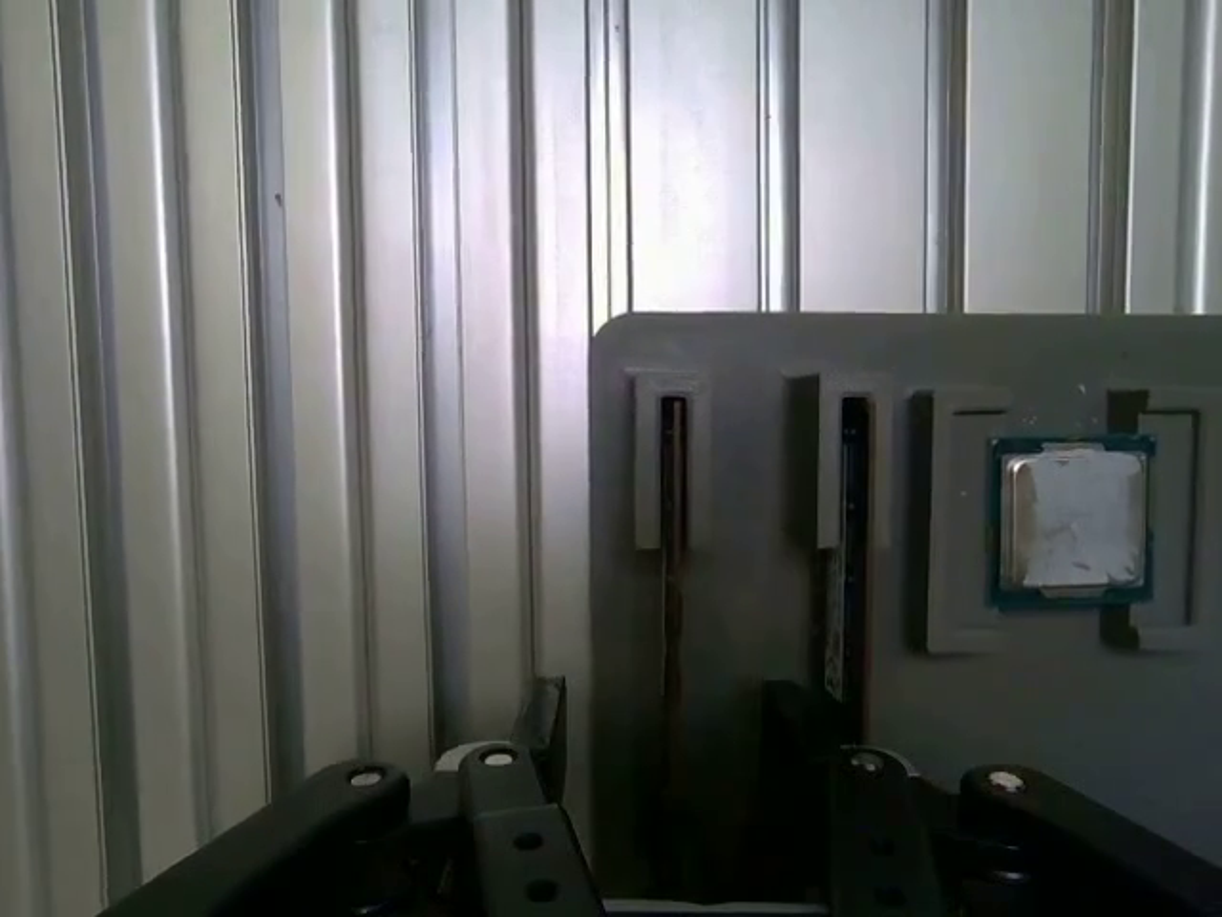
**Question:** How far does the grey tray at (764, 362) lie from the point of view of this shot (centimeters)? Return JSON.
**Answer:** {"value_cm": 16.6}

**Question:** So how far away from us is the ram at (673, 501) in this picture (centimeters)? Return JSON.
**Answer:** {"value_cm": 15.2}

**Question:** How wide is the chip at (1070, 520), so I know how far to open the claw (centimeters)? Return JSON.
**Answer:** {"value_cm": 3.4}

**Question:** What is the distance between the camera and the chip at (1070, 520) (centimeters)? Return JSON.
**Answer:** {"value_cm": 16.0}

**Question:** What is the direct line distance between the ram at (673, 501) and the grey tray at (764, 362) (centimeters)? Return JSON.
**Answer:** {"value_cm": 3.9}

